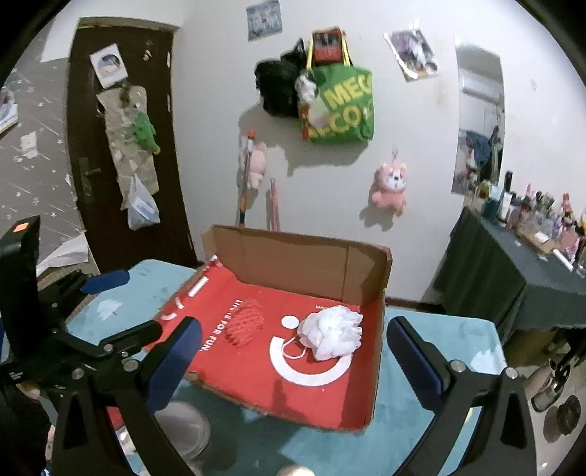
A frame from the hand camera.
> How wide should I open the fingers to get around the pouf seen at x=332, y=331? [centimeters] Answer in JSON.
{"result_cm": 10}
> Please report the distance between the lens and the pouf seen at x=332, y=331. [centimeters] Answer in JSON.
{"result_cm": 31}
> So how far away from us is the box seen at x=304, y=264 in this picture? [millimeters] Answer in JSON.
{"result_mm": 423}
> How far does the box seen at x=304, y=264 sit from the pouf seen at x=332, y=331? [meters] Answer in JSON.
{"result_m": 0.15}
